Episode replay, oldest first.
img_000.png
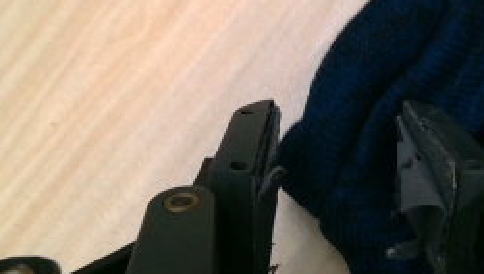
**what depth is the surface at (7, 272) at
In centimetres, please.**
It's about 6.4 centimeters away.

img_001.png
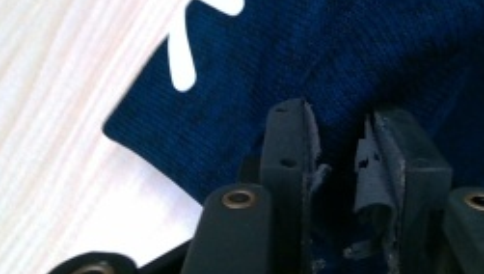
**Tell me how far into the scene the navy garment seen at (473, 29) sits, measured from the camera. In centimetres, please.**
Roughly 9.3 centimeters.

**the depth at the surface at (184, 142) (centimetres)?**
15.4 centimeters.

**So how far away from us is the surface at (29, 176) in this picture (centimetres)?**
20.8 centimeters, roughly.

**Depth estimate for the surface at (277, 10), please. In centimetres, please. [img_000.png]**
Close to 13.8 centimeters.

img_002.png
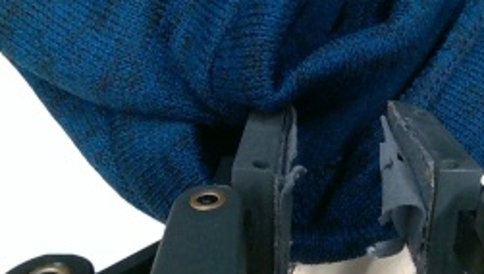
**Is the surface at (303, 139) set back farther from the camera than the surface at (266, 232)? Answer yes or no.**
yes

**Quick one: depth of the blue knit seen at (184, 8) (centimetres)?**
It's roughly 9.4 centimeters from the lens.

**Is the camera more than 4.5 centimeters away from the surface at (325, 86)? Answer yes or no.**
yes

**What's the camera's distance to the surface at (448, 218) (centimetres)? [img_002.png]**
It's about 7.2 centimeters away.

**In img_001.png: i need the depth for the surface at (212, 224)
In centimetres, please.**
I'd estimate 6.8 centimeters.

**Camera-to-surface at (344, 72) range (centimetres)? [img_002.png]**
9.2 centimeters.

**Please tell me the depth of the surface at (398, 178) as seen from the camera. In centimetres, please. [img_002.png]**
Depth: 8.6 centimeters.

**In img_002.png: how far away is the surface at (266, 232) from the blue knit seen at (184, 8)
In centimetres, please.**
Around 5.2 centimeters, point to point.

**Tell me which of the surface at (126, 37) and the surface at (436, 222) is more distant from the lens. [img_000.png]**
It would be the surface at (126, 37).

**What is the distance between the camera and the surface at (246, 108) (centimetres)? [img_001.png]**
It's 14.2 centimeters away.

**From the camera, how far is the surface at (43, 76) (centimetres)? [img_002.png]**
The camera is 10.1 centimeters from the surface at (43, 76).

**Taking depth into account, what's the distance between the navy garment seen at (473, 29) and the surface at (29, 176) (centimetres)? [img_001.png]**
roughly 19.5 centimeters

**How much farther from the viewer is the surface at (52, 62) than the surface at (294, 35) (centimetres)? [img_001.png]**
My estimate is 9.5 centimeters.

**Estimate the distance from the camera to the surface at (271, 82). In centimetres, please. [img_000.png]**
About 13.4 centimeters from the camera.

